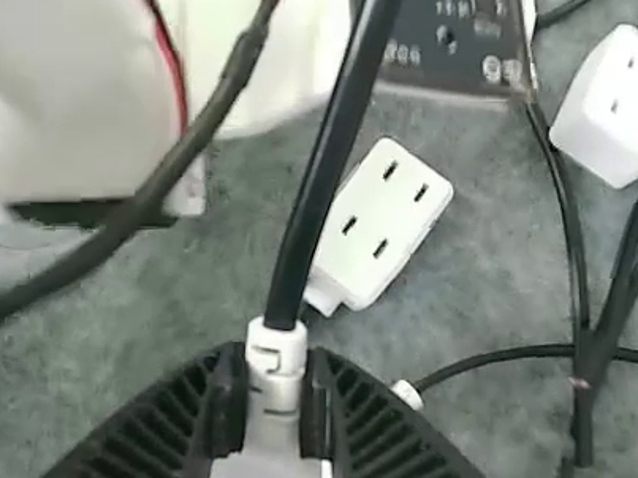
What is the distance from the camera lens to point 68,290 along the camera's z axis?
24.2cm

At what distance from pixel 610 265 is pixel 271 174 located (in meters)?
0.119

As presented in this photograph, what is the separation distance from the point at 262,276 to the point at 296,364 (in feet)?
0.405

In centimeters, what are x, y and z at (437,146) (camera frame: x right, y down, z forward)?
(4.1, -3.2, 25.1)

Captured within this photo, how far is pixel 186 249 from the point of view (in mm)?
247

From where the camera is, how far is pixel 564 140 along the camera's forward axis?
23.6cm

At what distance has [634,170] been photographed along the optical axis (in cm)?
23.2

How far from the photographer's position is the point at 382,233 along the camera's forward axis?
219 mm

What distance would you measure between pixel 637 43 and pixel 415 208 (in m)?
0.091

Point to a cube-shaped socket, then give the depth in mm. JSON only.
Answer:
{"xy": [618, 103], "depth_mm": 228}

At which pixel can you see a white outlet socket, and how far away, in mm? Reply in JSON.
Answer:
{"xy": [380, 222], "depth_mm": 220}

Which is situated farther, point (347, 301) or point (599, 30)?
point (599, 30)

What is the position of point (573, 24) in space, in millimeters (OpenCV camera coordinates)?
(90, -76, 259)

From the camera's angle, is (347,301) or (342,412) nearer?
(342,412)

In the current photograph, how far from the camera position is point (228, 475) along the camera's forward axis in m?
0.128

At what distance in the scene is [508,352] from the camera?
0.779 ft

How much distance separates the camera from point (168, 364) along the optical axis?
0.239 meters

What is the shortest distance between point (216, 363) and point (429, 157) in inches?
5.85
